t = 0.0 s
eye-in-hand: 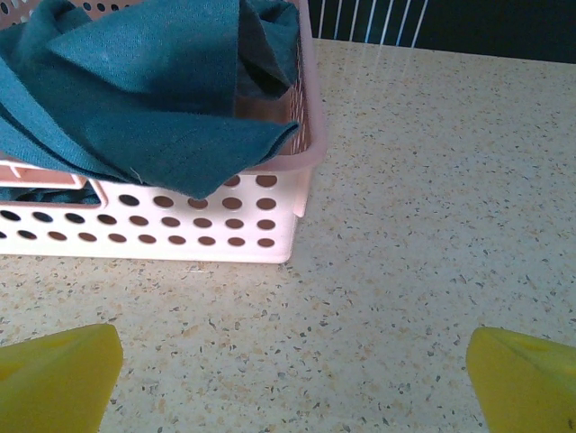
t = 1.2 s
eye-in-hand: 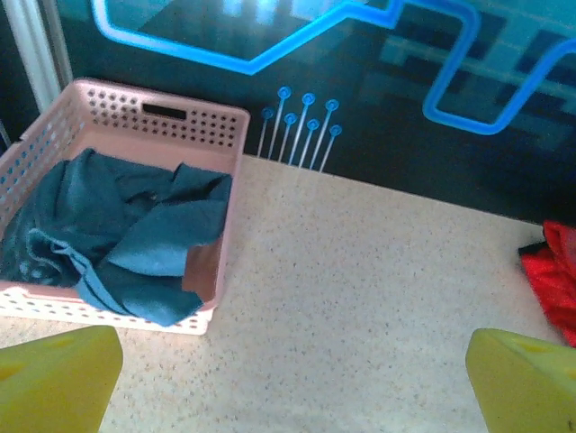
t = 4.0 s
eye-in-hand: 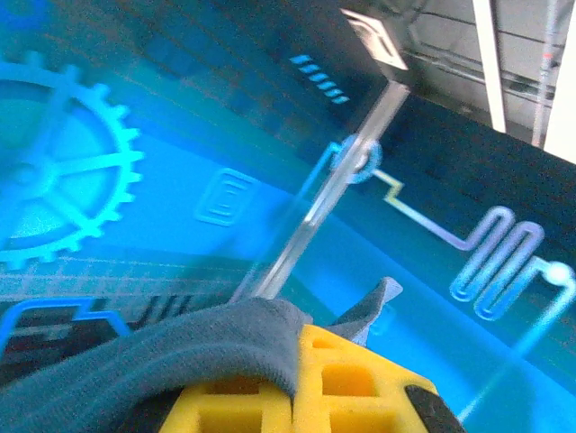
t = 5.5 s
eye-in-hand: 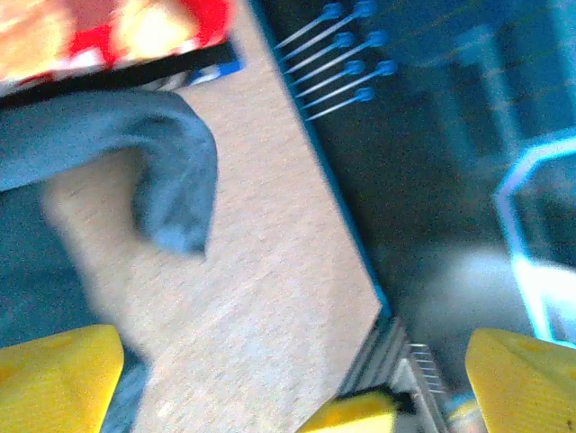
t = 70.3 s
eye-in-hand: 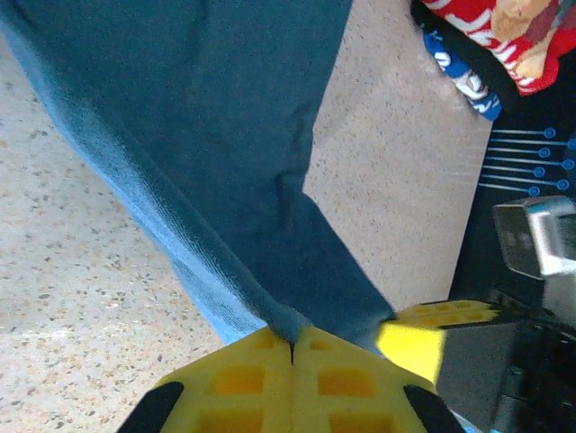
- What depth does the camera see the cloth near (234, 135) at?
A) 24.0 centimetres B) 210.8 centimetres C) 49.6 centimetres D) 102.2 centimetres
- A
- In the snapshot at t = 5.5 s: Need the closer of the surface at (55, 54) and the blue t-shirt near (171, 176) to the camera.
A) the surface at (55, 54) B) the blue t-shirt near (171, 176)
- A
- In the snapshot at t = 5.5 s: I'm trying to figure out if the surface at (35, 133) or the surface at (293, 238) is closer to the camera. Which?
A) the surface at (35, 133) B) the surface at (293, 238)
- A
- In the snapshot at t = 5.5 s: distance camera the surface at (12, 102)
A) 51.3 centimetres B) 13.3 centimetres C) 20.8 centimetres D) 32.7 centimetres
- C
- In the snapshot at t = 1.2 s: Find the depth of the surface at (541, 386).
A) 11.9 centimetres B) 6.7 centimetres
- B
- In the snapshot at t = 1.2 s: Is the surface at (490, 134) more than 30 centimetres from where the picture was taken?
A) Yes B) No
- A
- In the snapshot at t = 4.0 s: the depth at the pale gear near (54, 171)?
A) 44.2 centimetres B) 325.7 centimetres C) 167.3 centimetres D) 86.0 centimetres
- A
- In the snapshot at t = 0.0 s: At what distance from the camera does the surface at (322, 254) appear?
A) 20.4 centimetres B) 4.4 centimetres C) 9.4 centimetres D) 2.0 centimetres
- A
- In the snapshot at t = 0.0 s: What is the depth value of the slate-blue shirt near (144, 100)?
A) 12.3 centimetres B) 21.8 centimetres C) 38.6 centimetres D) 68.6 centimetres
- A
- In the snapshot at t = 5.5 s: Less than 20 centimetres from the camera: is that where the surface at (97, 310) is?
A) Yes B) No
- B
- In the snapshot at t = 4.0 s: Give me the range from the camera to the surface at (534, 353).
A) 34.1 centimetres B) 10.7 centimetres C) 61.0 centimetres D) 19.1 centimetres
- C
